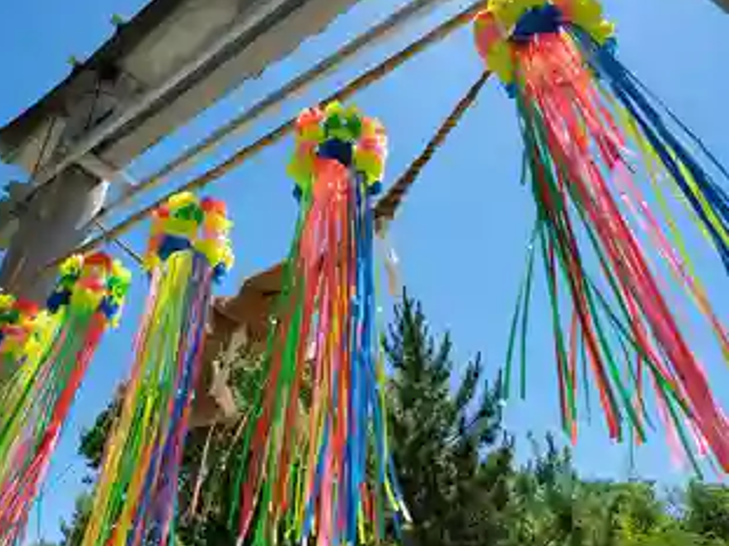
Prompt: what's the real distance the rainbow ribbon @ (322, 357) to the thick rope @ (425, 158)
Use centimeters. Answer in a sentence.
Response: Measured point to point, the rainbow ribbon @ (322, 357) and the thick rope @ (425, 158) are 72.2 cm apart.

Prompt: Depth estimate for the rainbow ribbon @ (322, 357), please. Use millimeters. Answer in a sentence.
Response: Looking through the camera, the rainbow ribbon @ (322, 357) is about 2864 mm away.

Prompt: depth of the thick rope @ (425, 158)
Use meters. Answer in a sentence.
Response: In camera coordinates, the thick rope @ (425, 158) has a depth of 2.932 m.

